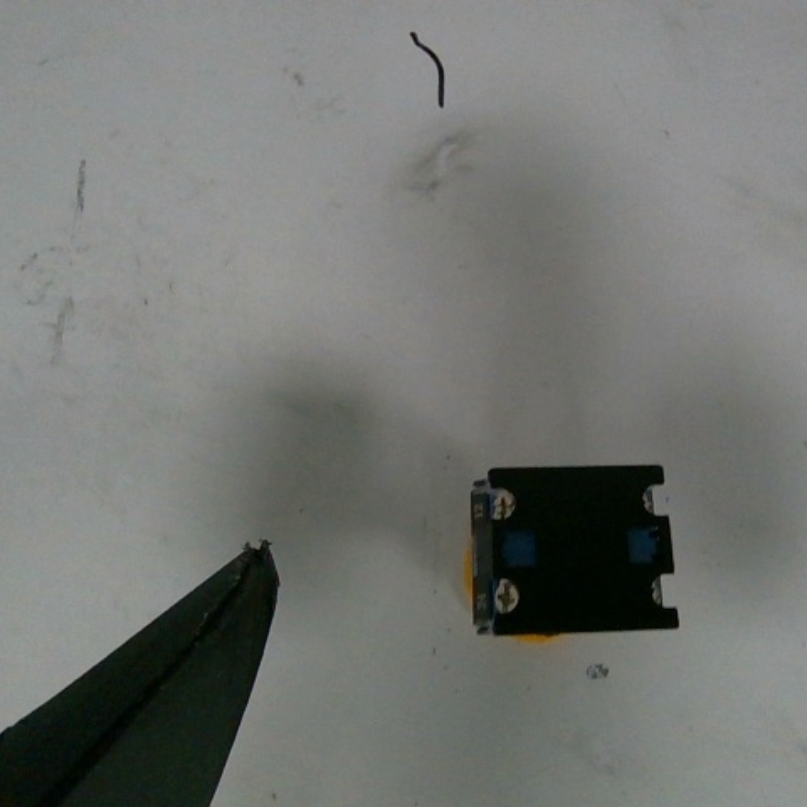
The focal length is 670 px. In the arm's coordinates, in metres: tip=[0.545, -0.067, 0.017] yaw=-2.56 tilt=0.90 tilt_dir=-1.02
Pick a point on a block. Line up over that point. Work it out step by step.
Block: pixel (575, 552)
Spot straight below the gripper: (524, 569)
Offset right in the image ≈ 0.009 m
Offset up in the image ≈ 0.003 m
Image right, in the arm's axes = (cos(yaw), sin(yaw)) = (cos(-2.56), sin(-2.56)) = (-0.836, -0.549)
Image up, in the arm's axes = (-sin(yaw), cos(yaw)) = (0.549, -0.836)
Move = offset right × image right + offset up × image up = 0.009 × (-0.836, -0.549) + 0.003 × (0.549, -0.836) = (-0.006, -0.007) m
Goal = tip + move = (0.545, -0.067) + (-0.006, -0.007) = (0.539, -0.074) m
Length of the move = √((-0.006)² + (-0.007)²) = 0.009 m
Lined up before the move (within 0.02 m)? 0.009 < 0.02, so yes
